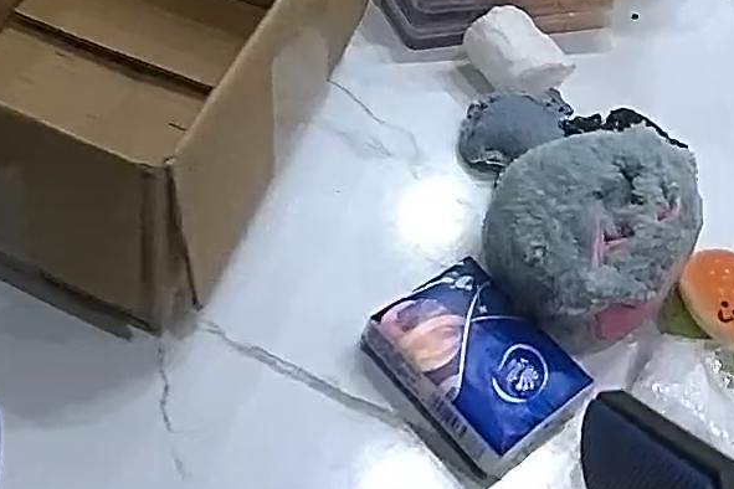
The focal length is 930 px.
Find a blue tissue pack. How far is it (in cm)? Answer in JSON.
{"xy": [451, 344], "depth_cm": 32.6}
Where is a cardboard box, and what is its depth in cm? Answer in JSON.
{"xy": [78, 63], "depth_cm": 42.5}
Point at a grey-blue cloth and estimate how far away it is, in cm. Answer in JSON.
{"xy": [506, 125], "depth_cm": 41.2}
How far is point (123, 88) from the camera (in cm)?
41.8
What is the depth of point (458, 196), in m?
0.406
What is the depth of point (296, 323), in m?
0.353
